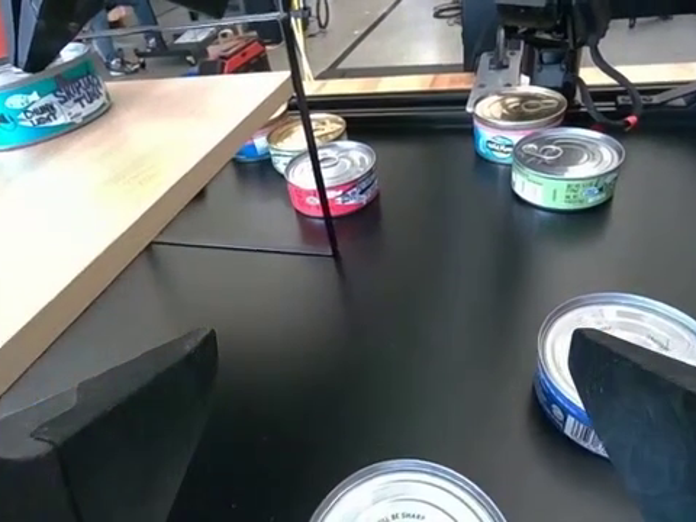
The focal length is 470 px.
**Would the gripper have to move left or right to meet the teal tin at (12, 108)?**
I'm going with left.

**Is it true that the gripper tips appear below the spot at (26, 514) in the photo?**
No.

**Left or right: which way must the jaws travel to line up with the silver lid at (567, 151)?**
Right, as far as I can tell.

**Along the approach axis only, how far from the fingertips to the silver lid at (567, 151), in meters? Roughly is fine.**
Looks like 0.31 meters.

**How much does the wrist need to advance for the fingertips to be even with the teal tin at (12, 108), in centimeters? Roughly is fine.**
Approximately 16 centimeters.

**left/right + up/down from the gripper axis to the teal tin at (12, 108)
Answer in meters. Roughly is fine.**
Move the gripper 0.19 meters left and 0.05 meters up.

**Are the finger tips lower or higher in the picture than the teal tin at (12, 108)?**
The finger tips are lower in the picture.

